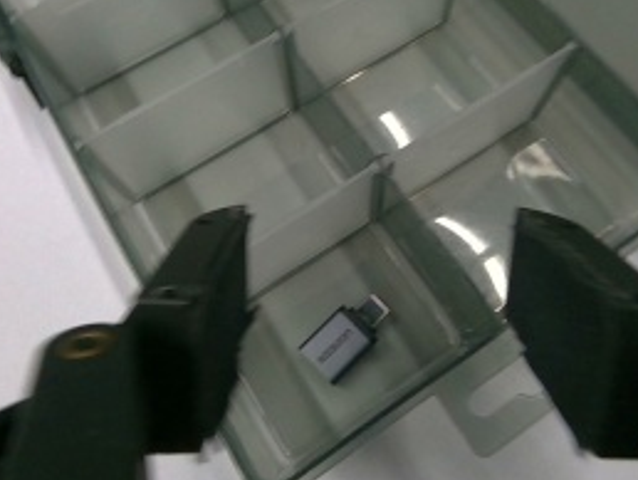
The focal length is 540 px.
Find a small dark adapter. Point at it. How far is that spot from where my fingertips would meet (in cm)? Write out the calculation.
Where the fingertips would meet: at (368, 236), depth: about 11.2 cm
Small dark adapter: at (342, 340), depth: about 15.3 cm
Forward = object depth - fingertip depth = 15.3 - 11.2 = 4.1 cm
Right of the fingertips: about -0.4 cm
Down from the fingertips: about 3.2 cm
Total distance = sqrt(forward^2 + right^2 + down^2) = sqrt(4.1^2 + (-0.4)^2 + 3.2^2) = 5.2 cm
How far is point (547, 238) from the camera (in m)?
0.086
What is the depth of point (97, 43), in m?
0.177
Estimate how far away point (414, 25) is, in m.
0.185
